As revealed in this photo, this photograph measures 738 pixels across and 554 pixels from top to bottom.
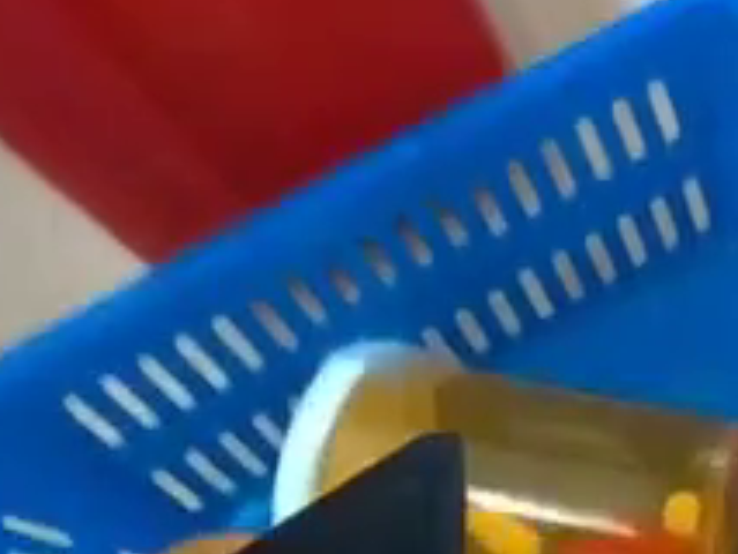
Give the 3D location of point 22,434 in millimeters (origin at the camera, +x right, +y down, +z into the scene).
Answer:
(-55, 26, 202)

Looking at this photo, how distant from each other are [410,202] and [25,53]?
0.205ft

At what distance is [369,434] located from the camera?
0.17 meters

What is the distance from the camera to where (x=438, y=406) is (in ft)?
0.56

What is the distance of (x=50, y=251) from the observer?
29.8 cm

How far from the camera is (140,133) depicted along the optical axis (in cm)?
20.4

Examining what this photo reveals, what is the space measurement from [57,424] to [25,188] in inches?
4.91

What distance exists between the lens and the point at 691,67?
7.17 inches

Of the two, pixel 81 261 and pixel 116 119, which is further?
pixel 81 261

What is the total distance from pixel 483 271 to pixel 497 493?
2.22 inches

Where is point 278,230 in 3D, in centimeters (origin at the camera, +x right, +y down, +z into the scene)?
(-1.3, -0.8, 18.9)

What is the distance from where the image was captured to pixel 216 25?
0.19 metres

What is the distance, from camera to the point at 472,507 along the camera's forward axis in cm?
16.1

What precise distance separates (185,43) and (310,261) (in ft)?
0.13

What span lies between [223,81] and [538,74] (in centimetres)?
5.3

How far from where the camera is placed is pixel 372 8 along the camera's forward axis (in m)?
0.19

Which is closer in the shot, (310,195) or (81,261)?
(310,195)

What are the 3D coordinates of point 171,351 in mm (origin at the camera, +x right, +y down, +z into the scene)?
(-32, 13, 201)

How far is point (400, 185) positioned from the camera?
0.616ft
